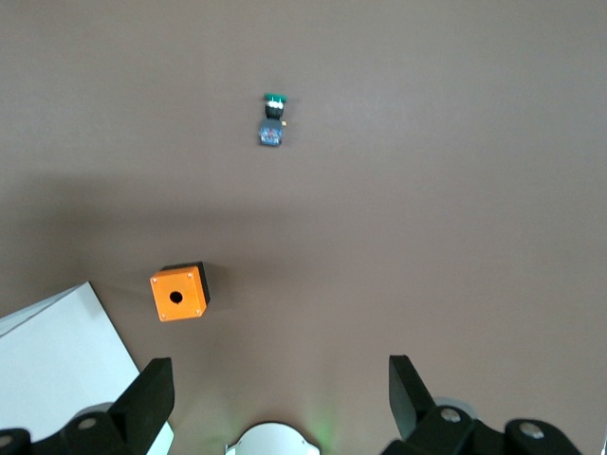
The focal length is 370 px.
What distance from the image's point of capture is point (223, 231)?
2.119ft

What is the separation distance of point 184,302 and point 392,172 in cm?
41.3

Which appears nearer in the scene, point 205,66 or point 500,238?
point 205,66

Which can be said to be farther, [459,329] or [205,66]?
[459,329]

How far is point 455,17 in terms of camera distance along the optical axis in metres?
0.574

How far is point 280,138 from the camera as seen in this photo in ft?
1.938

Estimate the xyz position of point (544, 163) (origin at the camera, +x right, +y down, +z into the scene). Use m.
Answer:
(0.412, -0.113, 0.626)

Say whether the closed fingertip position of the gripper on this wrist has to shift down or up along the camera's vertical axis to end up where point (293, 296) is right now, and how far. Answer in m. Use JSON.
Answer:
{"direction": "down", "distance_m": 0.064}

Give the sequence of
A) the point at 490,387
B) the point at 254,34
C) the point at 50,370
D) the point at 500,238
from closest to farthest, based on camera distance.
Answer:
the point at 50,370 < the point at 254,34 < the point at 500,238 < the point at 490,387

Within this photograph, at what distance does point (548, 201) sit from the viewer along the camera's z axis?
0.641 metres

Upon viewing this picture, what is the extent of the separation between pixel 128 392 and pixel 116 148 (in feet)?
1.930

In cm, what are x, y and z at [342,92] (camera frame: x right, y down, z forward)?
(6.1, -22.3, 59.8)

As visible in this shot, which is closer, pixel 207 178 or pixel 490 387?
pixel 207 178

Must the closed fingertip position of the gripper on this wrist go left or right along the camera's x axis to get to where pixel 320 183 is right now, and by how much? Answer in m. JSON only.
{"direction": "right", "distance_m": 0.035}

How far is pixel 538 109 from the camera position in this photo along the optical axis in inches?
23.88

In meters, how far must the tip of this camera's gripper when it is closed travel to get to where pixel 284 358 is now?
0.571

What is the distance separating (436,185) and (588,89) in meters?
0.288

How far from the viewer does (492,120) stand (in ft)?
2.002

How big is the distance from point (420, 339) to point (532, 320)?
0.215 metres

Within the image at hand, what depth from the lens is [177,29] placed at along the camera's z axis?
575mm

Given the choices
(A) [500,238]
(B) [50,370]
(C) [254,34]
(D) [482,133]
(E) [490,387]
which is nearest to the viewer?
(B) [50,370]

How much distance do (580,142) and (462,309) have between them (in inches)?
13.85

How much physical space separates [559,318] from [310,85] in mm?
630

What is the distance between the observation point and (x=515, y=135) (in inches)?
24.22

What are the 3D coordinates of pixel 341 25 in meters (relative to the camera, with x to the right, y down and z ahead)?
(0.057, -0.322, 0.575)

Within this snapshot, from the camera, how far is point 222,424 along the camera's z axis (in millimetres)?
732

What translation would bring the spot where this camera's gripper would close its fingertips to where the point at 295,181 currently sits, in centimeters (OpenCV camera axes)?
(-0.7, -14.1, 46.5)
